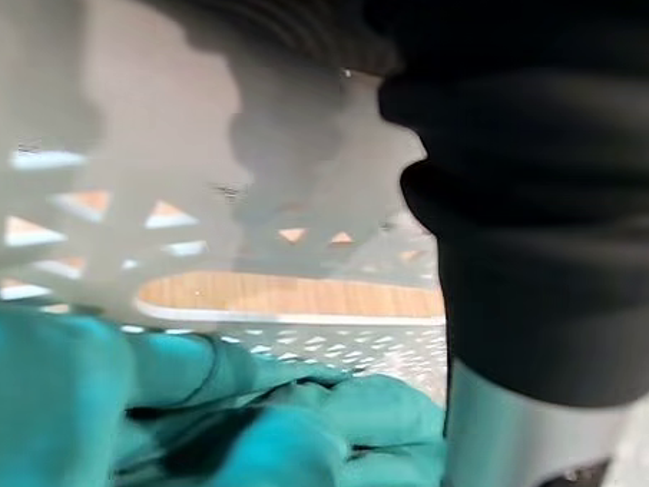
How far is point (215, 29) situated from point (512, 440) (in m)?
0.082

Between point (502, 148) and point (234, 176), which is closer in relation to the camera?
point (502, 148)

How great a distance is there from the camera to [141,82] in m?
0.074

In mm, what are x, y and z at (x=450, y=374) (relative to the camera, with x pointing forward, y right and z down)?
(85, 24, 25)

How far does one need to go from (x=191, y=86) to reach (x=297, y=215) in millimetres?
40

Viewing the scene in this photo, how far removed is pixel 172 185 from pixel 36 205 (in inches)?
1.04

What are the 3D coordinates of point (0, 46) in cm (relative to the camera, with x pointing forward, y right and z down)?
(6.8, -4.6, -2.8)

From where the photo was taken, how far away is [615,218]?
0.058m

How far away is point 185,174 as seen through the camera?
90mm

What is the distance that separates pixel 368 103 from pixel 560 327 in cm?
4.9

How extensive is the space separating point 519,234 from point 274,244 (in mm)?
67

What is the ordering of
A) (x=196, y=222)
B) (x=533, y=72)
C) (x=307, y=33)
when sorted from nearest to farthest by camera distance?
1. (x=533, y=72)
2. (x=307, y=33)
3. (x=196, y=222)

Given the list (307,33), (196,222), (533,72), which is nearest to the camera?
(533,72)

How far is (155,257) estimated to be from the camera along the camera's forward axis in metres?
0.111

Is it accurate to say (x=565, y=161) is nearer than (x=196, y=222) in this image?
Yes

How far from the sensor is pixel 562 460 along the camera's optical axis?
7.2 cm

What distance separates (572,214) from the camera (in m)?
0.058

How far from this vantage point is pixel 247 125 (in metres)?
0.083

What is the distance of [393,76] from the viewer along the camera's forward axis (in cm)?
6.6

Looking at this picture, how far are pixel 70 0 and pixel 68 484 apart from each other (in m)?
0.091

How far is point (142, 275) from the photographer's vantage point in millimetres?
114

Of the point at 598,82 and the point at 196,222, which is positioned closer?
the point at 598,82

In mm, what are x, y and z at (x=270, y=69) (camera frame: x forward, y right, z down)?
(76, -9, -29)
